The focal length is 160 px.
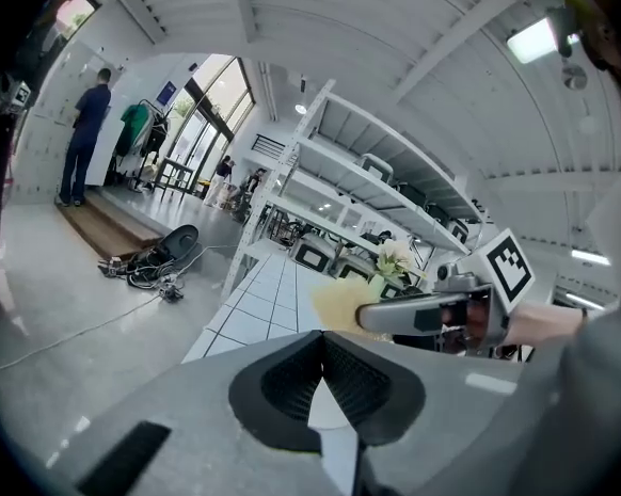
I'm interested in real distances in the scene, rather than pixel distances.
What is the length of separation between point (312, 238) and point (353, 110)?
38.81 inches

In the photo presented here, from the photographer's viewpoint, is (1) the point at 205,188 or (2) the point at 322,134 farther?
(1) the point at 205,188

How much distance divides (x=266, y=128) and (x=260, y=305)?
8548 millimetres

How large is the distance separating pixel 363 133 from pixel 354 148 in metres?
0.298

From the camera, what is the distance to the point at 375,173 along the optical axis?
3.670ft

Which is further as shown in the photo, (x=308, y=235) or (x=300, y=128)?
(x=308, y=235)

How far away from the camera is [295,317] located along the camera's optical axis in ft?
1.016

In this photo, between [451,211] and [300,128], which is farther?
[451,211]

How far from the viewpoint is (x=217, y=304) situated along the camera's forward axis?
1241 millimetres

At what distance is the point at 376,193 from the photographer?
1228 mm

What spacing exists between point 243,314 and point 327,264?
0.974 meters

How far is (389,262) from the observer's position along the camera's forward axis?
57.7cm

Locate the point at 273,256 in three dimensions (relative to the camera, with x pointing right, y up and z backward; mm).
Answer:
(-157, -36, -680)

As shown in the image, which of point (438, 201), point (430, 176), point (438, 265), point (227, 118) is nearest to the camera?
point (430, 176)

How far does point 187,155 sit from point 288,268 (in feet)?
17.885

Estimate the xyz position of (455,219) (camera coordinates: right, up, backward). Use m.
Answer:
(1.468, 0.308, -1.280)

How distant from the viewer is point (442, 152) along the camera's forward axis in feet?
5.181

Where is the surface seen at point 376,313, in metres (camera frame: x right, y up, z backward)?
(0.060, -0.060, -0.134)

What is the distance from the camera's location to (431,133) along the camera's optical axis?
1514 millimetres

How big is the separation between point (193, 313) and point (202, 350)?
1.207 m

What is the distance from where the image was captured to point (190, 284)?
50.30 inches

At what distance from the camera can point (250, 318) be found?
0.246m

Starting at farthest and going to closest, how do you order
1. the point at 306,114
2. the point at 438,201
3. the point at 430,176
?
the point at 438,201 → the point at 430,176 → the point at 306,114
